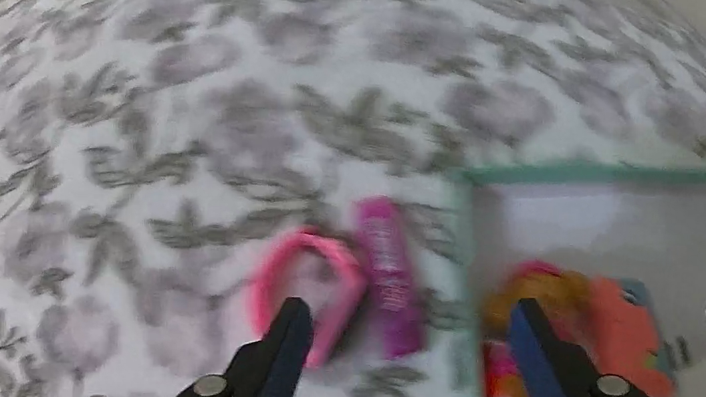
As a diptych made by cutting this image in two, which panel shows the toy dog, left or right?

right

Sweeping a vertical line from the image's left edge toward its right, would it reach the purple tube before the toy dog?

yes

